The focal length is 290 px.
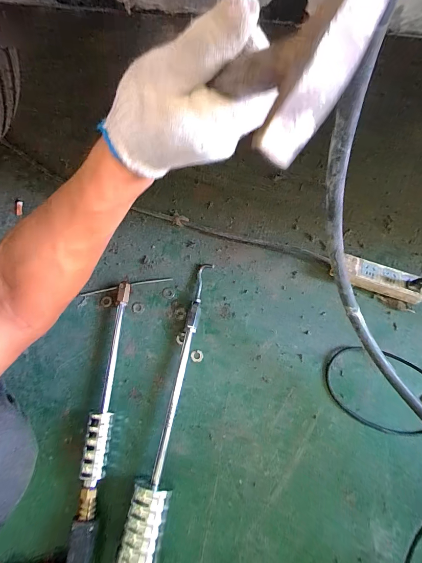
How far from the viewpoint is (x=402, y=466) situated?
503 mm

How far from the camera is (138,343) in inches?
22.92

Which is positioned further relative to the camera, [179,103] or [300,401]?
[300,401]

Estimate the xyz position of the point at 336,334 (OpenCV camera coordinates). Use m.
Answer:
(0.252, 0.106, 0.585)

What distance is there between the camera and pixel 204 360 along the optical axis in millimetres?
573

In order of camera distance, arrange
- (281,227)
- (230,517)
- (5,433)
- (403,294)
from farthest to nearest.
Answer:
(281,227) → (403,294) → (230,517) → (5,433)

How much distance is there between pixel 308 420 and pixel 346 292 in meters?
0.269

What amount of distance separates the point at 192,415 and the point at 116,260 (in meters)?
0.357

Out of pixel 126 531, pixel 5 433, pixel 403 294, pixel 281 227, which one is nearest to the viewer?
pixel 5 433

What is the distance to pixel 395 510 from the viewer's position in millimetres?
485

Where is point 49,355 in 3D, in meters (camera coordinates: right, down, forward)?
(-0.315, 0.145, 0.569)

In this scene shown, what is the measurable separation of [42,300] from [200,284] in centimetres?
35.2

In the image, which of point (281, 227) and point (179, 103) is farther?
point (281, 227)

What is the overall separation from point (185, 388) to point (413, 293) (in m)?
0.484

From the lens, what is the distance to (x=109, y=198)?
0.253 m

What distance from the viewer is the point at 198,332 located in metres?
0.584

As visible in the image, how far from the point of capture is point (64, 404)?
52.7 centimetres

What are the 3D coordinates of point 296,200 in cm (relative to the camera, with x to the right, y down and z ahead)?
(20.6, -19.6, 69.9)

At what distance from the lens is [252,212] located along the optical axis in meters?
0.690

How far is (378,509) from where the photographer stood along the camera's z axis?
1.599 ft

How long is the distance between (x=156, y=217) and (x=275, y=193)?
293mm

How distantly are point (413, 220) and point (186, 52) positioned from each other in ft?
2.291
